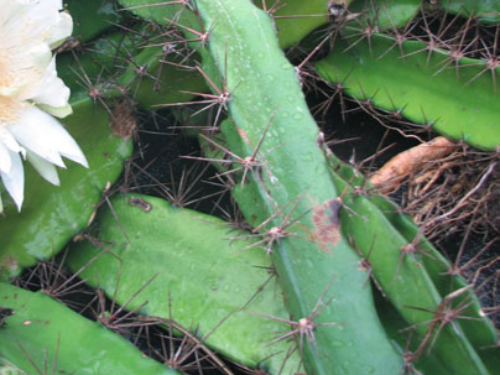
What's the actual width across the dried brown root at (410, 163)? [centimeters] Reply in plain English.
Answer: 1.4 centimetres, roughly.
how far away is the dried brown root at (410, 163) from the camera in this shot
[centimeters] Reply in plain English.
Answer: 51.2 centimetres.
